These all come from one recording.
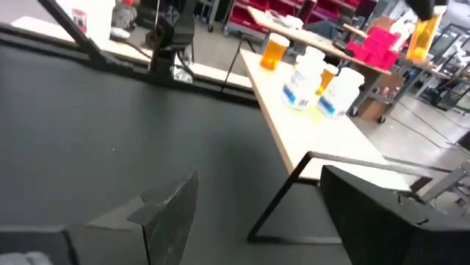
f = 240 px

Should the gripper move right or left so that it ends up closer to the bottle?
right
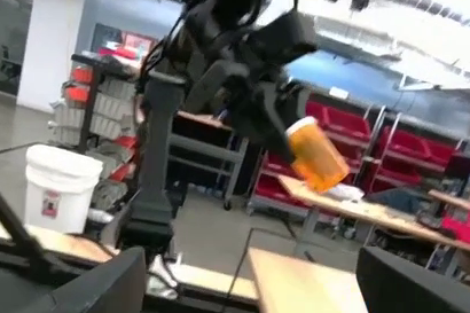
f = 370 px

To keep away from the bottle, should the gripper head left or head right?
left
